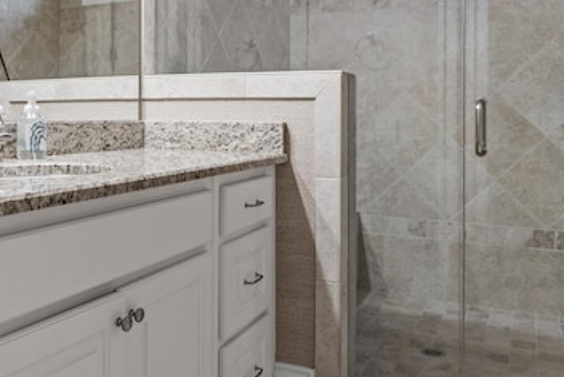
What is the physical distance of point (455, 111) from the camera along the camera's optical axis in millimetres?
2460

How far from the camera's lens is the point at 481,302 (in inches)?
94.5

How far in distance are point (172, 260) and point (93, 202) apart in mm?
311

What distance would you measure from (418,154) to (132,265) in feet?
5.05

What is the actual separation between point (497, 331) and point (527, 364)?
0.55 ft

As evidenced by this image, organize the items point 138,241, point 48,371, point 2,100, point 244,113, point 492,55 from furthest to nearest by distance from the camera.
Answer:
point 492,55
point 244,113
point 2,100
point 138,241
point 48,371

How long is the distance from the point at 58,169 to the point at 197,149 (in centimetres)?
58

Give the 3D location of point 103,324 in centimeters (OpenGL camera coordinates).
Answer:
(-32, -24, -111)

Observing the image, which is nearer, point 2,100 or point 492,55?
point 2,100

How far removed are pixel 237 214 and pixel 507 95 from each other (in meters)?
1.33

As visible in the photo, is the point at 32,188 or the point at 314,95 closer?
the point at 32,188

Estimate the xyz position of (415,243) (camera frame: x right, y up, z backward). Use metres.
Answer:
(0.51, -0.21, -2.54)

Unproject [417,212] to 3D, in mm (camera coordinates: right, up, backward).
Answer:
(517, -90, -2522)

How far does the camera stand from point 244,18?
2570mm

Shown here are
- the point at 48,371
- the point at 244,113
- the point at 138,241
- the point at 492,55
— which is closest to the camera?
the point at 48,371

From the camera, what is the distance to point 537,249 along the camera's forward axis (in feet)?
8.35

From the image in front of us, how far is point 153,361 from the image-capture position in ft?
4.23

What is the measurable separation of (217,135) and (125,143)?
0.32 meters

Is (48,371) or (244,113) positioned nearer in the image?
(48,371)

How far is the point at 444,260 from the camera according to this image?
8.11 feet

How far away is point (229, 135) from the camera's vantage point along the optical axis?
2.04 m

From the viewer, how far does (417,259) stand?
8.31 ft

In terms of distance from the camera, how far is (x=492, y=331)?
240 cm
